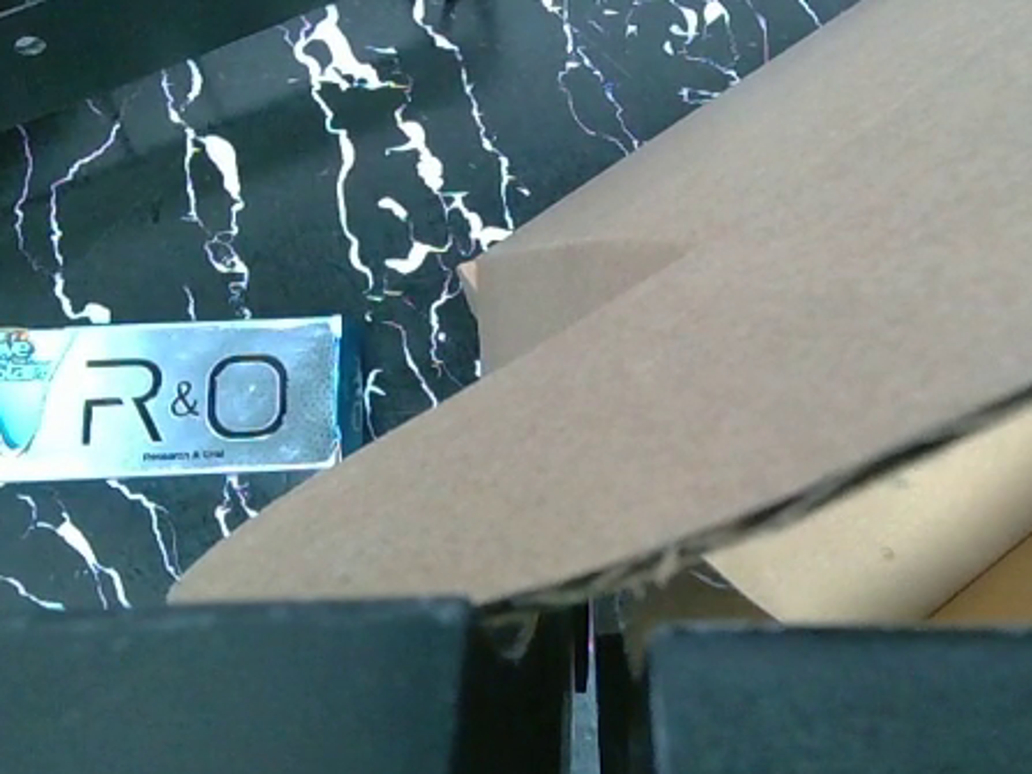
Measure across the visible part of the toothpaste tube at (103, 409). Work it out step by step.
True size ≈ 4.6 cm
Edge pixels: (101, 326), (105, 476)
Size in the image = √((105 − 101)² + (476 − 326)²) = 150 px
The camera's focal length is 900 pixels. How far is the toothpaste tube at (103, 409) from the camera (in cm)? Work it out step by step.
Depth = focal length × true size / size in the image = 900 × 4.6 / 150 = 27.6 cm
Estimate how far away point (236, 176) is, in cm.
32.5
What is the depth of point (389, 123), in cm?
33.4
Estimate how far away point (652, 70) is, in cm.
34.6
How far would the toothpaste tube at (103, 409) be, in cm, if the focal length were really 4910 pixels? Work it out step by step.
Depth = focal length × true size / size in the image = 4910 × 4.6 / 150 = 150.6 cm
